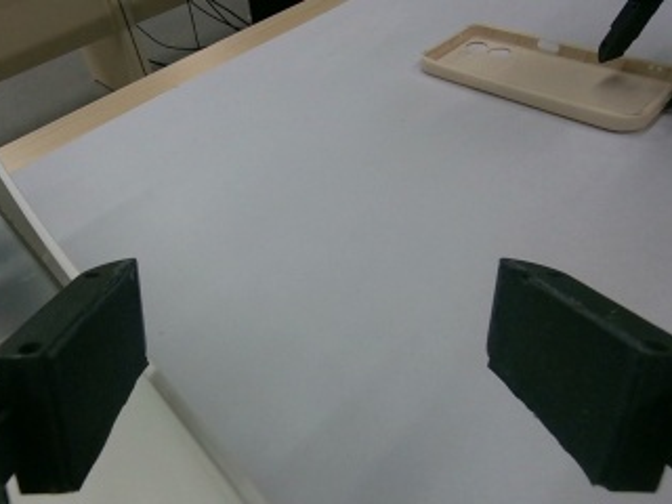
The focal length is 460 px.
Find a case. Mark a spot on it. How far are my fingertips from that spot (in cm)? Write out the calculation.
Where the fingertips would meet: pixel (318, 282), depth: about 11.4 cm
Case: pixel (561, 80), depth: about 33.7 cm
Forward = object depth - fingertip depth = 33.7 - 11.4 = 22.3 cm
Right of the fingertips: about 20.1 cm
Down from the fingertips: about -13.6 cm
Total distance = sqrt(forward^2 + right^2 + down^2) = sqrt(22.3^2 + 20.1^2 + (-13.6)^2) = 33.0 cm
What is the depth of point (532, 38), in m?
0.372
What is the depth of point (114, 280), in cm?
8.8
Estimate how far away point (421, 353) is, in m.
0.204
